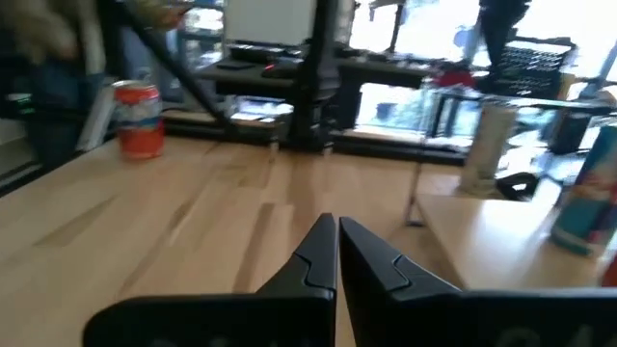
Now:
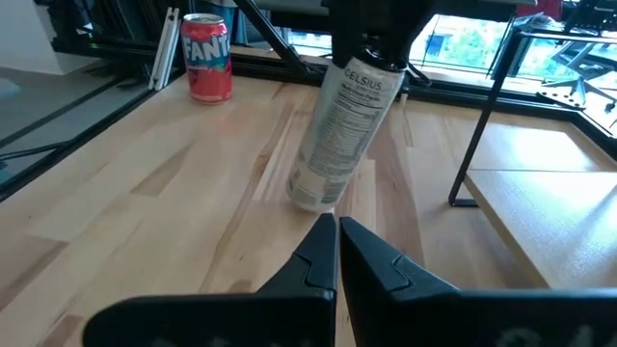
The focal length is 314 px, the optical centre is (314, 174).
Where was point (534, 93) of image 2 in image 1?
[442, 145]
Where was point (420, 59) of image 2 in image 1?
[366, 123]
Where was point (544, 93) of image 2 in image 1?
[450, 145]
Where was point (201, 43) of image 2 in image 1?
[131, 106]
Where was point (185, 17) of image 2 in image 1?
[116, 84]
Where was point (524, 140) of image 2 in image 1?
[432, 184]
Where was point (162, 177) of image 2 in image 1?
[74, 229]
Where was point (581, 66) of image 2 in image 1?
hidden
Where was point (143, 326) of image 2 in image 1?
on the gripper
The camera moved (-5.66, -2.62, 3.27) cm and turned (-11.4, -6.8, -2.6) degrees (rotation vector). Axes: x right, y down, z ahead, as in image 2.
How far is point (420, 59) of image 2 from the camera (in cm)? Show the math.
Same point in image 1: (366, 123)
Lens distortion: small
With the camera's turn undone = (366, 123) rotated by (11.4, 6.8, 2.6) degrees = (413, 57)
Disparity in x = 413 - 420 = -7 px, too small to triangulate
Estimated depth ≈ 350.2 cm
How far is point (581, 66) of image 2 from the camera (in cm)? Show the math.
Same point in image 1: hidden, so can't triangulate
Estimated depth ≈ 290.2 cm
